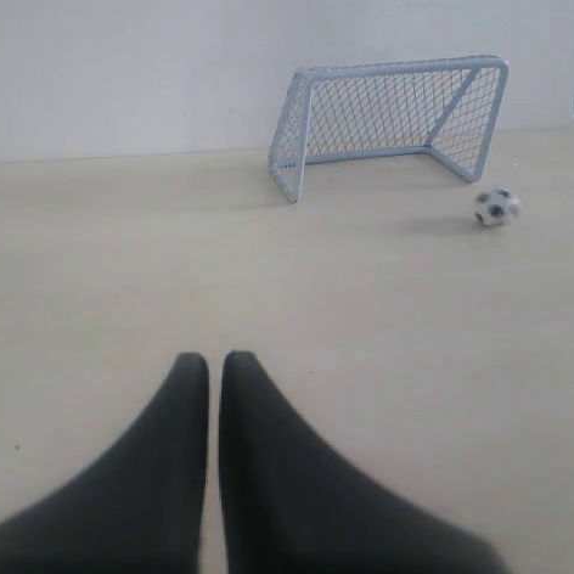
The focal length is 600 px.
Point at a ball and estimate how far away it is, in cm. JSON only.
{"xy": [495, 207], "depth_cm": 52.4}
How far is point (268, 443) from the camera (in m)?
0.086
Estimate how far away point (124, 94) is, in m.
0.669
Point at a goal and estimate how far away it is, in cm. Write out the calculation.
Pixel: (395, 68)
Edge pixels: (273, 136), (496, 121)
Size in pixels = sqrt((496 - 273)^2 + (136 - 121)^2) = 224 px
True size ≈ 22.9 cm
Distance = focal length * true size / size in pixels = 600 * 22.9 / 224 = 61.3 cm
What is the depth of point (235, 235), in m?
0.544
